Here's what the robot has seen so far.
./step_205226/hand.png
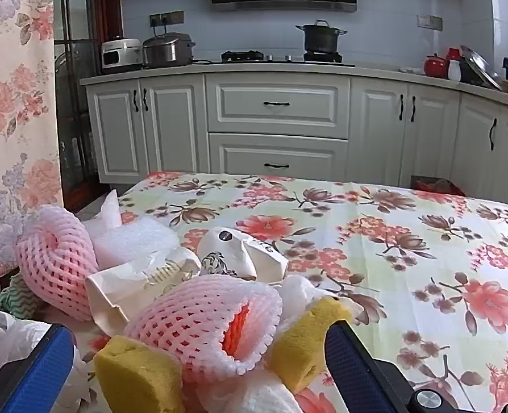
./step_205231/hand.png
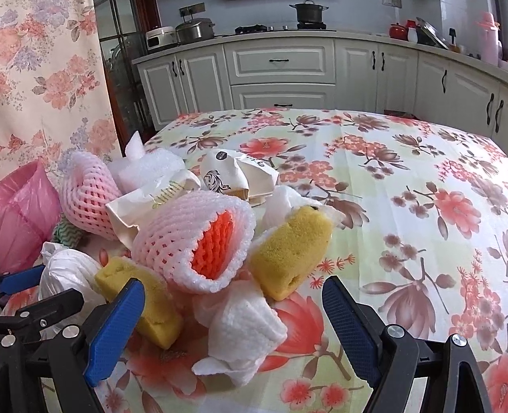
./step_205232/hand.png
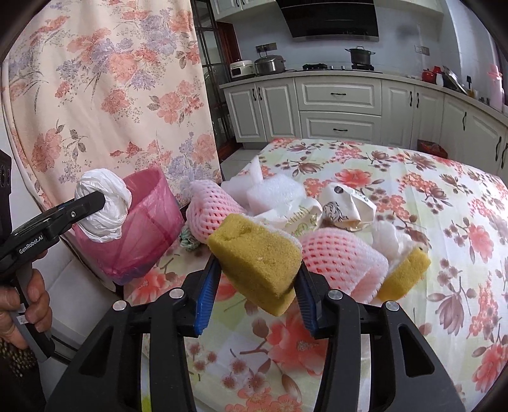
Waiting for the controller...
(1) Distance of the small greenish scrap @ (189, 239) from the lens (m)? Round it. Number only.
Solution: 0.3
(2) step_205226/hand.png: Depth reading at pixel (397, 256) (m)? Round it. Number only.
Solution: 0.4
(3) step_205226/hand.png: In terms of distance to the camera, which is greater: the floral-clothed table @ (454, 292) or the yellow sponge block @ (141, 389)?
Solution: floral-clothed table
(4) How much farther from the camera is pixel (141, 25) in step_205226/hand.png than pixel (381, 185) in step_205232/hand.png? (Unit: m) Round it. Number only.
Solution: 1.9
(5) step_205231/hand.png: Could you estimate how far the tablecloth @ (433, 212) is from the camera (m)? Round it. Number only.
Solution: 0.2
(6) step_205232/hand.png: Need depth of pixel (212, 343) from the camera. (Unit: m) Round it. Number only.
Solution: 0.2
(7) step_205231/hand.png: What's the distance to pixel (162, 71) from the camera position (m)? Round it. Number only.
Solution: 1.6
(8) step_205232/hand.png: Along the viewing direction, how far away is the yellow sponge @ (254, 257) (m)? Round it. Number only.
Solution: 0.1
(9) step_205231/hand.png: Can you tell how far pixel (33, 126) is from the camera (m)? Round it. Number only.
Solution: 0.4
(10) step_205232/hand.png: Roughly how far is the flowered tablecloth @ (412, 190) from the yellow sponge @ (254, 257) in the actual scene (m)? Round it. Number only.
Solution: 0.4
